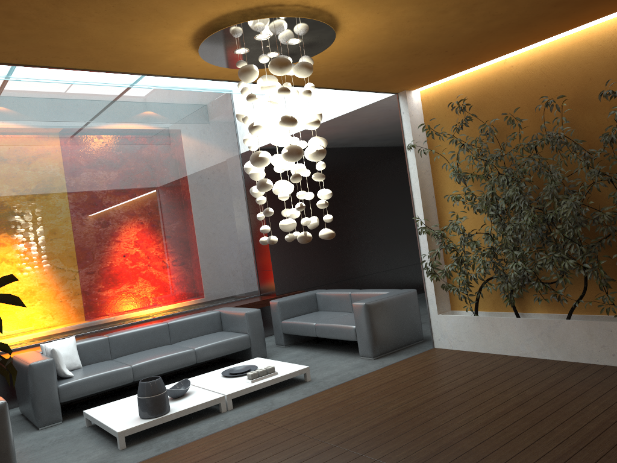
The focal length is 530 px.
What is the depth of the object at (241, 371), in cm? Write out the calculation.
Endpoints: (222, 375), (257, 366)
True size: about 39.0 cm
Size in pixels = sqrt((257 - 222)^2 + (375 - 366)^2) = 36 px
Depth = focal length * true size / size in pixels = 530 * 39.0 / 36 = 574.2 cm
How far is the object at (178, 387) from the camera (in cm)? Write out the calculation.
Endpoints: (168, 395), (190, 382)
True size: about 25.1 cm
Size in pixels = sqrt((190 - 168)^2 + (395 - 382)^2) = 26 px
Depth = focal length * true size / size in pixels = 530 * 25.1 / 26 = 511.7 cm
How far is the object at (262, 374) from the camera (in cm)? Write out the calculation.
Endpoints: (247, 378), (274, 369)
True size: about 29.7 cm
Size in pixels = sqrt((274 - 247)^2 + (378 - 369)^2) = 28 px
Depth = focal length * true size / size in pixels = 530 * 29.7 / 28 = 562.2 cm
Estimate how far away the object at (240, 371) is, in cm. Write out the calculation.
Endpoints: (226, 371), (251, 366)
True size: about 27.2 cm
Size in pixels = sqrt((251 - 226)^2 + (371 - 366)^2) = 25 px
Depth = focal length * true size / size in pixels = 530 * 27.2 / 25 = 576.6 cm
